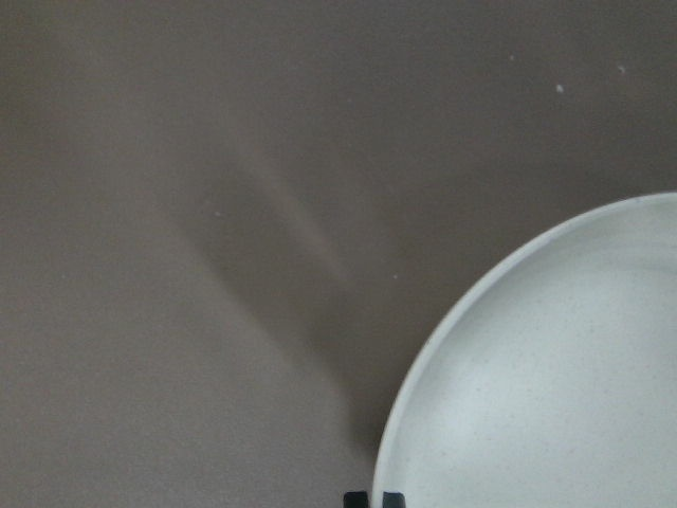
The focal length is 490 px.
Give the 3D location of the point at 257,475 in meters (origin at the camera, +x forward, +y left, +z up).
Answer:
(0.167, 0.028, -0.074)

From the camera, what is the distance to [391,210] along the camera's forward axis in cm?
16.3

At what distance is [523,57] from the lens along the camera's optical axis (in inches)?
6.40

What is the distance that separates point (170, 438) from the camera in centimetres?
16.2

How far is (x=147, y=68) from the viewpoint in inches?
5.79

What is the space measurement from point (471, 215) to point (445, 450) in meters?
0.08

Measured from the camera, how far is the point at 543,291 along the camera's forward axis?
0.543 feet

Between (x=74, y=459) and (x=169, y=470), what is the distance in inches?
1.18

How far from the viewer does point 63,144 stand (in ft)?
0.48

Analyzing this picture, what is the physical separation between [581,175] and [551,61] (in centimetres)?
4.0

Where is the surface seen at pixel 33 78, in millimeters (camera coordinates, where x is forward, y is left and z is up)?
(143, 89, 52)

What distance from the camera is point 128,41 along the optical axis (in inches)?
5.73

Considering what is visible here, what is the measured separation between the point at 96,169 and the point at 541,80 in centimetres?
14.5

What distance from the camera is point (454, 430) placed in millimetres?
165

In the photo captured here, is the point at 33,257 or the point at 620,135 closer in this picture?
the point at 33,257

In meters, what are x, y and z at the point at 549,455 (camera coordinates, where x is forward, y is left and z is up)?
(0.171, -0.073, -0.069)

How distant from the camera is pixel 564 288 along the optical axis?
166 mm

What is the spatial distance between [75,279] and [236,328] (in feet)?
0.17

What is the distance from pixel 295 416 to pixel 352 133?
3.77 inches

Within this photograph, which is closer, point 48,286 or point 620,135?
point 48,286
